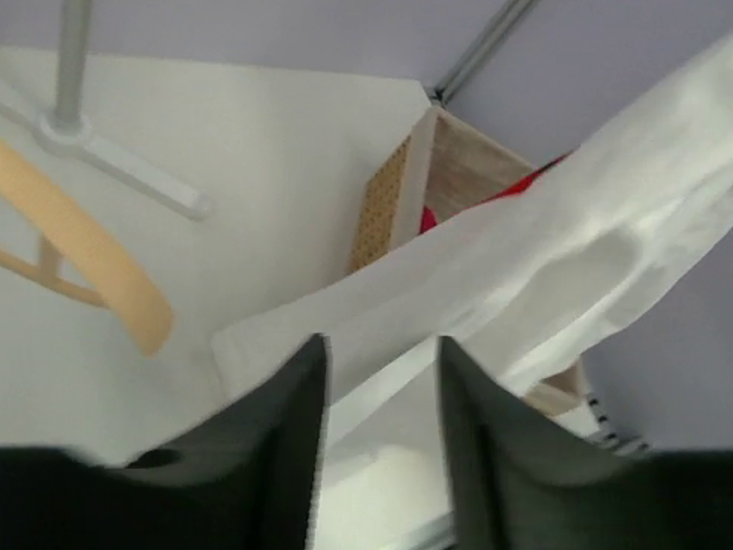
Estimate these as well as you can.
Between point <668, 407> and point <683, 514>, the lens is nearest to point <683, 514>.
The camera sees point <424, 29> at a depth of 98.6 cm.
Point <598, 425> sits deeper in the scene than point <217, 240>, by 18.0 cm.
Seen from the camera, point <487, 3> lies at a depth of 98.8 cm.
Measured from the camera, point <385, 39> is 97.3 cm away.
